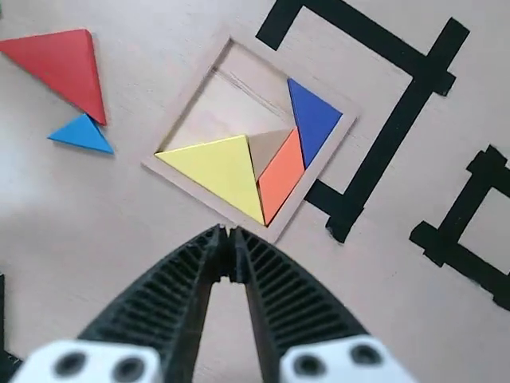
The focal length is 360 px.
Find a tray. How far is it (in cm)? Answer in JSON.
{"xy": [189, 97], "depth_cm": 27.8}
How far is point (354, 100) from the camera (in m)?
0.284
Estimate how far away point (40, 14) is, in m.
0.275
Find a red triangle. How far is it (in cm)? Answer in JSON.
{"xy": [64, 67], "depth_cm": 27.0}
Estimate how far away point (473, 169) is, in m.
0.291
